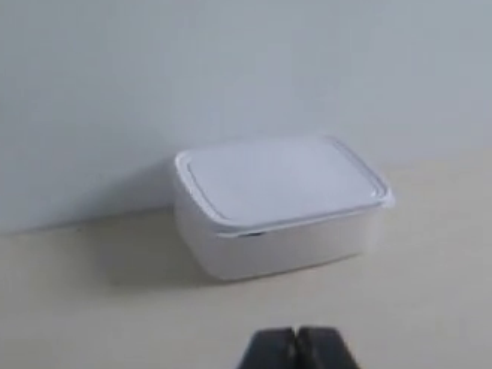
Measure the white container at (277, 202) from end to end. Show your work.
Real size ≈ 19.6 cm
Opposite edges: (177, 222), (386, 183)
Size in pixels = √((386 - 177)² + (222 - 183)²) = 213 px
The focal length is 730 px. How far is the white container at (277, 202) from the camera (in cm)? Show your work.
Distance = focal length · real size / size in pixels = 730 · 19.6 / 213 = 67.2 cm
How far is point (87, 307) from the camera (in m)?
0.595
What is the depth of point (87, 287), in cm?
61.4
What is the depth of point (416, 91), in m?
0.775
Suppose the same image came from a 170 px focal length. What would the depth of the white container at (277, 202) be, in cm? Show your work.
Distance = focal length · real size / size in pixels = 170 · 19.6 / 213 = 15.6 cm
